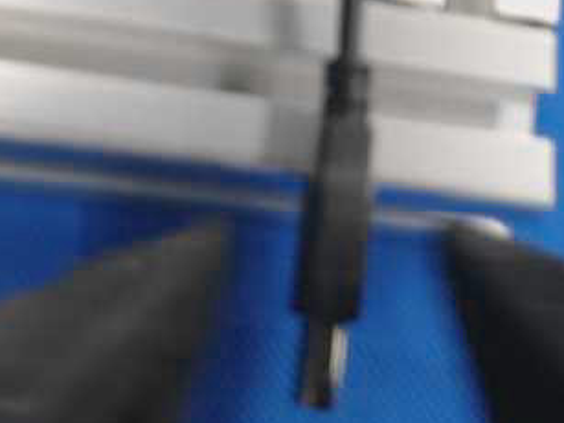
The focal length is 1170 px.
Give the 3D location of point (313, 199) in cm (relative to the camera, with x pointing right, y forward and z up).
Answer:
(0.4, 16.6, 0.2)

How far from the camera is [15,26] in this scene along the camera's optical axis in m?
0.176

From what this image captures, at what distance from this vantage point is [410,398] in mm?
194

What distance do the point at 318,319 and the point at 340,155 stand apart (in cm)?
2.3

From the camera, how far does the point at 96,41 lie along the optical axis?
17.8 cm

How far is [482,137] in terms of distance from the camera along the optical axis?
17.9cm

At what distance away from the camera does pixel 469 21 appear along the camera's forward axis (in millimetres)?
184

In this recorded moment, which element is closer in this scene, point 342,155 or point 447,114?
point 342,155

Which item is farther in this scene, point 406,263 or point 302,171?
point 406,263

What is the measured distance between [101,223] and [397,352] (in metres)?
0.054

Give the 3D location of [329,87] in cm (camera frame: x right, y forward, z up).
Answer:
(0.7, 17.1, 1.8)

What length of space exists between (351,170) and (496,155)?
2.8 centimetres

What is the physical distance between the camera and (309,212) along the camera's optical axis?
169 mm

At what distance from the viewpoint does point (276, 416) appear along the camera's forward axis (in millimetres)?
189

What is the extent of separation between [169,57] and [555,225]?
7.6cm

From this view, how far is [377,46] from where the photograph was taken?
0.590ft

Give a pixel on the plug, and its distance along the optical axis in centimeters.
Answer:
(331, 240), 16.1 centimeters
